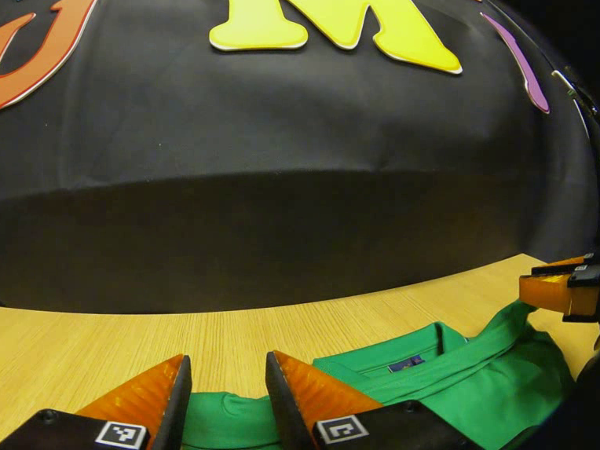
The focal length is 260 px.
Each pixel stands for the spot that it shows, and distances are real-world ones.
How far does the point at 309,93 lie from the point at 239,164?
4.19 inches

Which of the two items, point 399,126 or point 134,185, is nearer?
point 134,185

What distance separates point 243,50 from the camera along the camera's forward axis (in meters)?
0.190

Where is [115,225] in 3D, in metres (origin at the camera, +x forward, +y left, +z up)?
(0.187, 0.169, 0.001)

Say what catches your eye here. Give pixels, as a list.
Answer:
- green shirt (437, 388)
- table (82, 349)

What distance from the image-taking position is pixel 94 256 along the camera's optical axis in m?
0.192

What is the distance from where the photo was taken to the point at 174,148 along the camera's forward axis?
7.27 inches

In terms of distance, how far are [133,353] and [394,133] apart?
372 mm

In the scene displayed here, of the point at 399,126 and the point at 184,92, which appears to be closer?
the point at 184,92

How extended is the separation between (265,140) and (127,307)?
0.857 feet

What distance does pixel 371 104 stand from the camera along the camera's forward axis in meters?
0.235

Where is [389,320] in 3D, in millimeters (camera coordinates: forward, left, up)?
(270, -115, -124)

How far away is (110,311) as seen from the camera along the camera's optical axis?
0.731 feet

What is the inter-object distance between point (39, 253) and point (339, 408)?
317 millimetres

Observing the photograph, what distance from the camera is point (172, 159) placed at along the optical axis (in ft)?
0.610

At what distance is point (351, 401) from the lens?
7.7 centimetres

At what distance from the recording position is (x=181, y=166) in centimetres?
18.9
